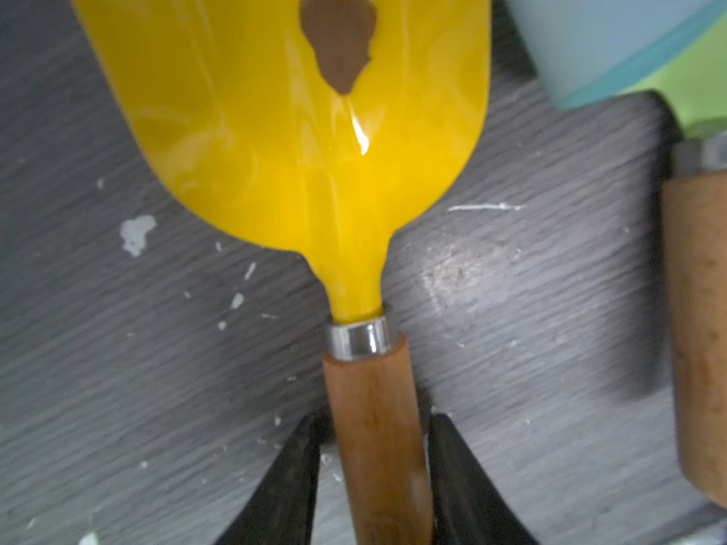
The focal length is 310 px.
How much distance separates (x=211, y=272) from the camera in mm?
78

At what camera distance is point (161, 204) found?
72mm

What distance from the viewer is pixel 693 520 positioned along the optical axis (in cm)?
12.4

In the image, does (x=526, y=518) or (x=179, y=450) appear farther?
(x=526, y=518)

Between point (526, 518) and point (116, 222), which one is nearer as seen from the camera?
point (116, 222)

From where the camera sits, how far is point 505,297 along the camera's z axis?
86 mm

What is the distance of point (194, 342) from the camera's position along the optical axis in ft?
0.274

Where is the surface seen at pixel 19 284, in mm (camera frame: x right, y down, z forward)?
(-83, 3, 75)

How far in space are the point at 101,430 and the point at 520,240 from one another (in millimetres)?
127

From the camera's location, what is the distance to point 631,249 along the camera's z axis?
83 mm

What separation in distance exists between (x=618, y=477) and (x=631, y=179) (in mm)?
103

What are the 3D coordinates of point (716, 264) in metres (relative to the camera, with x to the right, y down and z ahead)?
(0.079, -0.002, 0.066)

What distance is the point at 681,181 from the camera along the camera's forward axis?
0.069m

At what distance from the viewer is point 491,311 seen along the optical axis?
0.087 meters

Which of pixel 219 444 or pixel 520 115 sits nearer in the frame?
pixel 520 115

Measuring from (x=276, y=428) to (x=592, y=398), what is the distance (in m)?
0.102

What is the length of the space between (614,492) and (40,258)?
193mm
